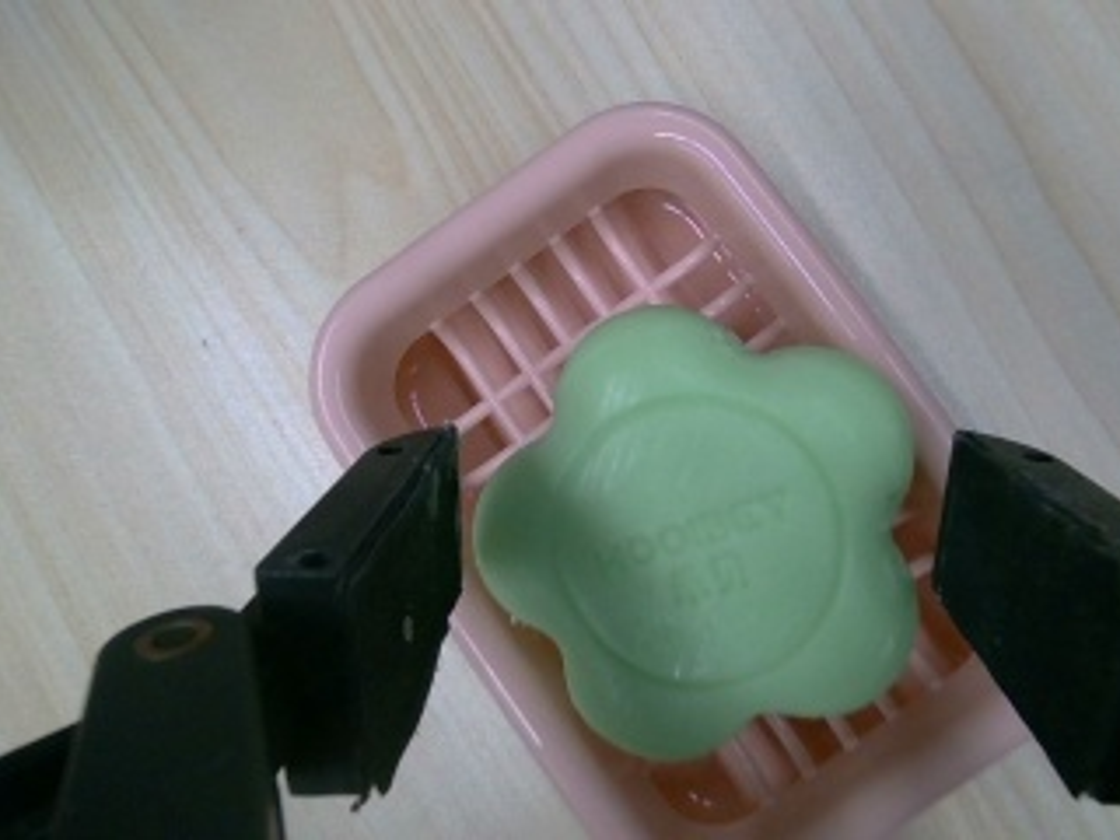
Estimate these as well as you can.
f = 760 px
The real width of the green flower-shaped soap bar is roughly 6 cm.
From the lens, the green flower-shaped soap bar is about 10 cm away.
